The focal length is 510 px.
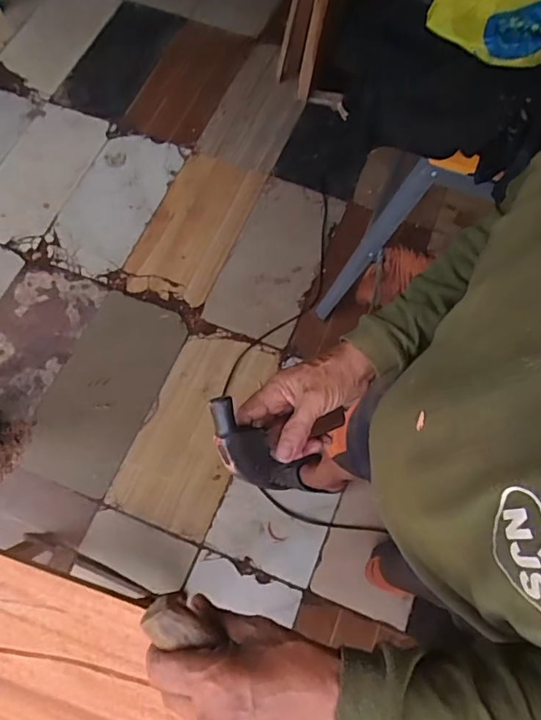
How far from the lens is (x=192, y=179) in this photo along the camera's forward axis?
180.9 centimetres

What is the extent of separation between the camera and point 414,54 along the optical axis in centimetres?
83.0

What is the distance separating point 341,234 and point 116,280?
76.1 cm

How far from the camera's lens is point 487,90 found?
754mm

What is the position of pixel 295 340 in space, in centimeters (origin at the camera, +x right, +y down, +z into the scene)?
(7.9, -6.2, 157.7)

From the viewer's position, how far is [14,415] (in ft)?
5.048

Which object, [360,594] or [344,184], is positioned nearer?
[360,594]

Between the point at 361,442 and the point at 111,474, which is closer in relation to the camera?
the point at 361,442

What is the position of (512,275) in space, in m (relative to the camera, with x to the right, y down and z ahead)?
(0.145, -0.051, 0.296)

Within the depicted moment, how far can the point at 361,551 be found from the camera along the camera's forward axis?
1341 mm

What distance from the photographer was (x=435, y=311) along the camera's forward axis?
0.486 meters

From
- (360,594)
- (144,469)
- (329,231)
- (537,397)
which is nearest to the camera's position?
(537,397)

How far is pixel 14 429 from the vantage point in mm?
1528

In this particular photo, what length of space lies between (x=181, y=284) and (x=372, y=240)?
0.690 m

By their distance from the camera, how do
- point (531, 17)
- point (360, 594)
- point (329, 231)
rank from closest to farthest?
1. point (531, 17)
2. point (360, 594)
3. point (329, 231)

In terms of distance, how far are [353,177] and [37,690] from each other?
1627mm

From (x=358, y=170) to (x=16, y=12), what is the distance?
1470 mm

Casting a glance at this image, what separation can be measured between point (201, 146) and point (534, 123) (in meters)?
1.357

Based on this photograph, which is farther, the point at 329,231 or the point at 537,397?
the point at 329,231

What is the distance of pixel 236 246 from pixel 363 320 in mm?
1240

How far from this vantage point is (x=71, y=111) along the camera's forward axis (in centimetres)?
188.5

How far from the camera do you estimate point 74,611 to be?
1.617ft

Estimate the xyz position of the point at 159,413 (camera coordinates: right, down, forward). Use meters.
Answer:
(-0.321, 0.154, 1.500)
